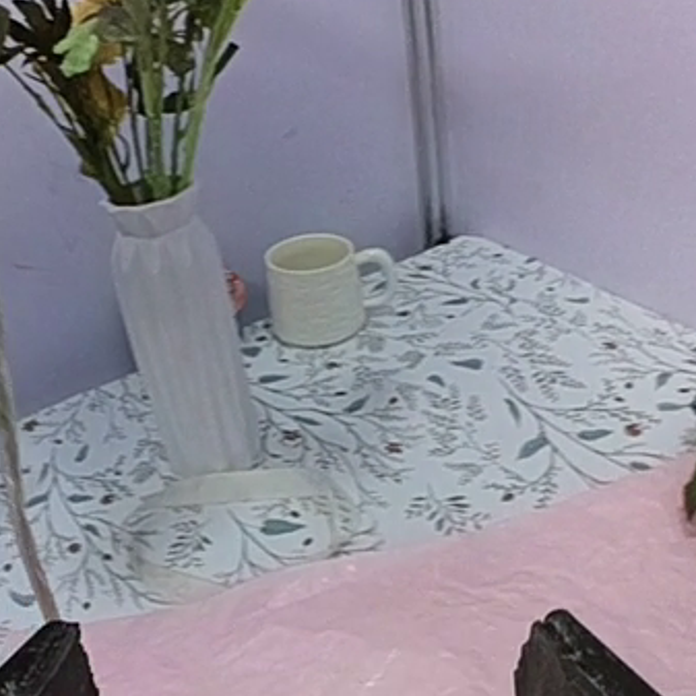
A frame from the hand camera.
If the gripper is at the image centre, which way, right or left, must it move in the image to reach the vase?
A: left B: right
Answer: A
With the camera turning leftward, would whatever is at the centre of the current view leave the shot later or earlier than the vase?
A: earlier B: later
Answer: A
